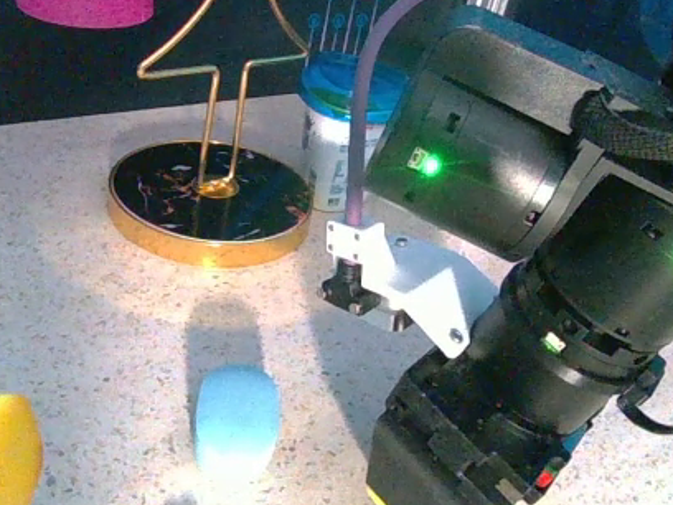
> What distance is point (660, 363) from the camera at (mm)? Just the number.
247
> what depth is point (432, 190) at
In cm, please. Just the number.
19.9
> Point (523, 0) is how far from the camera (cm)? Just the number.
82.0
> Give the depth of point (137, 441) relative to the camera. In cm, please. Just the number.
32.3
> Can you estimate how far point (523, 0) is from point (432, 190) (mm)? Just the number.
729
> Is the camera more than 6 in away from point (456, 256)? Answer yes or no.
yes
